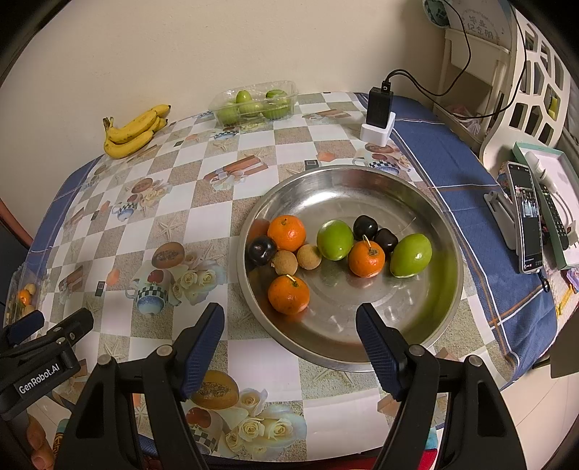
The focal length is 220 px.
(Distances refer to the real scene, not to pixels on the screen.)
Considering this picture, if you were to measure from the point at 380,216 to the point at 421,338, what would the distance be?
15.8cm

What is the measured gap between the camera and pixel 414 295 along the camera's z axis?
0.204m

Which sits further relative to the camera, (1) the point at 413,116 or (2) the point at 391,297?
(1) the point at 413,116

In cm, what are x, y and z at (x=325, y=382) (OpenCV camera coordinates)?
(3.3, 11.8, 16.9)

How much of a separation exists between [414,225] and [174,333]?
307 mm

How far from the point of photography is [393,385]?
0.205 feet

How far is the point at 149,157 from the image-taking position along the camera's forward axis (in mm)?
408

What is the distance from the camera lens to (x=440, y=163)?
1.022 ft

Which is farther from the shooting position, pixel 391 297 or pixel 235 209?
pixel 235 209

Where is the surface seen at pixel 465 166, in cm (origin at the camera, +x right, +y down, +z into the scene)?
(34.4, -16.0, 30.6)

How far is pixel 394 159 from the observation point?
1.044ft

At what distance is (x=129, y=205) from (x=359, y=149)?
1.397 ft

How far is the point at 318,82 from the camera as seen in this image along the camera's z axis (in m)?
0.463

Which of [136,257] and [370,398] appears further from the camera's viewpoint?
[136,257]

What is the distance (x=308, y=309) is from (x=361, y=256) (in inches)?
2.87

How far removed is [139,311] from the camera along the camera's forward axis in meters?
0.223

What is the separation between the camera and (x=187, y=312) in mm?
221
